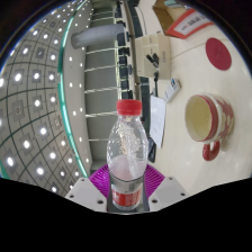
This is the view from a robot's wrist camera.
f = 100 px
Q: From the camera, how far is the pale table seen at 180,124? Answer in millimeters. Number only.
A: 335
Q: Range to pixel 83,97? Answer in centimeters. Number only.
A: 481.7
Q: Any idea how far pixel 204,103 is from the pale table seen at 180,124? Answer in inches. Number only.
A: 9.7
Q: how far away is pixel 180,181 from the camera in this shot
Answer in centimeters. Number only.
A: 31.4
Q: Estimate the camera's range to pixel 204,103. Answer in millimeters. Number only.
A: 107
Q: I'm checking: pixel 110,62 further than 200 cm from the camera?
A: yes
